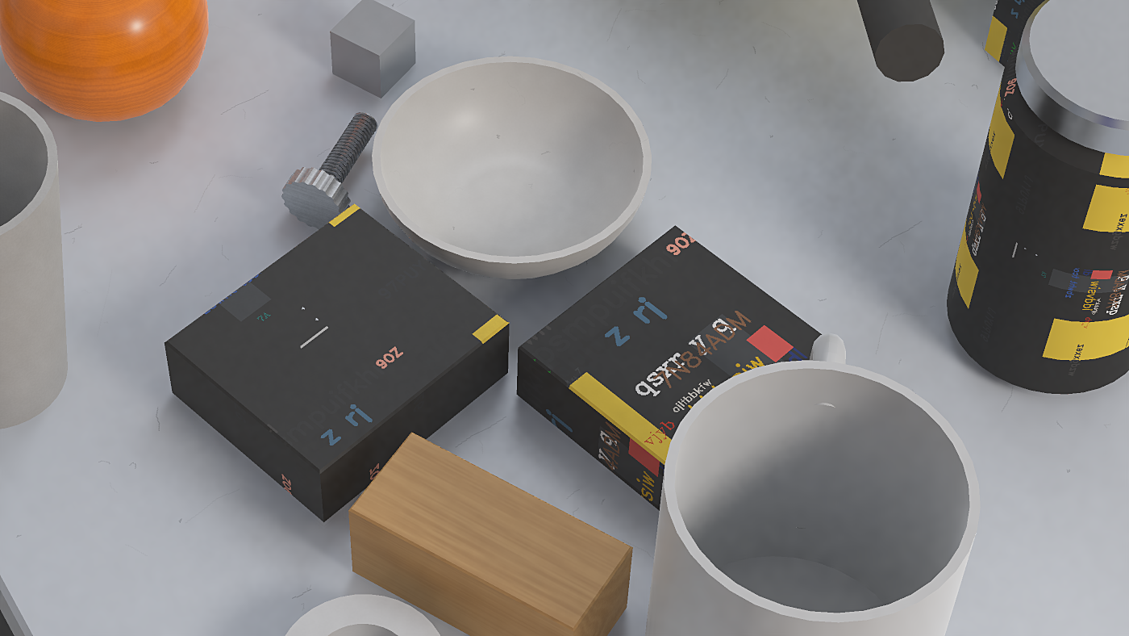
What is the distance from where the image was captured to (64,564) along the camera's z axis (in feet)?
2.524

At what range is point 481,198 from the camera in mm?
869

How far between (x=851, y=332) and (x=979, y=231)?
0.229 ft

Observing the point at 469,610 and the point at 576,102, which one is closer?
the point at 469,610

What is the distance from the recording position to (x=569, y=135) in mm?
880

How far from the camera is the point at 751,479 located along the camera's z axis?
738 millimetres

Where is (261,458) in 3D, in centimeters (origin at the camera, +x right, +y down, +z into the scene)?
(-10.1, 4.7, 78.8)

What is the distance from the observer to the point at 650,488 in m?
0.785

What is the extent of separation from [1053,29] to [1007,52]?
6.98 inches

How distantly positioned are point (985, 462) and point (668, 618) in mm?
166

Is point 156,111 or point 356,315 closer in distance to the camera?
point 356,315

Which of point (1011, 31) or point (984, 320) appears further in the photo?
point (1011, 31)

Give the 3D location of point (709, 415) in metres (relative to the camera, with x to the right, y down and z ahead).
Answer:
(0.042, 0.028, 0.692)

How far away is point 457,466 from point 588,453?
0.065 metres

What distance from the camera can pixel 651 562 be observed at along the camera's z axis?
777mm

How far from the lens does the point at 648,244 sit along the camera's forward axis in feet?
2.830

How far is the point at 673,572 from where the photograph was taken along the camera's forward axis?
26.51 inches

